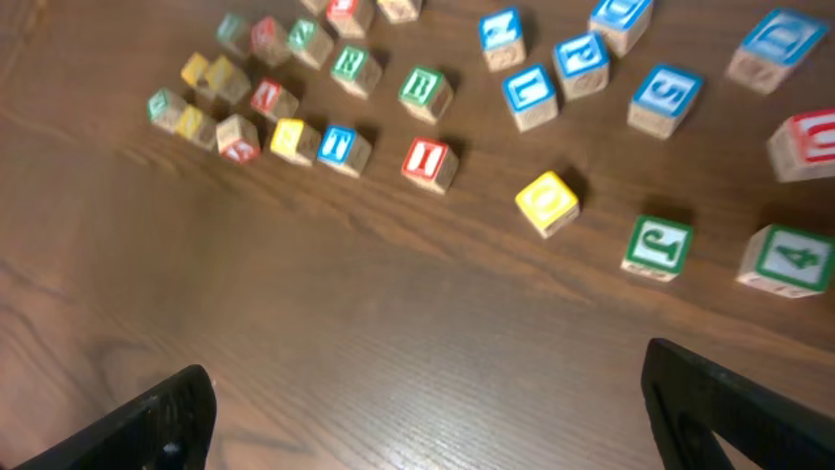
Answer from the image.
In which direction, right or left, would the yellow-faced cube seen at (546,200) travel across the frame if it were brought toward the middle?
left
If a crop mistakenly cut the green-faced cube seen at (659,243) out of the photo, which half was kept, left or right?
left
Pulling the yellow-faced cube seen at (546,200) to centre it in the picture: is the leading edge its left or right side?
left
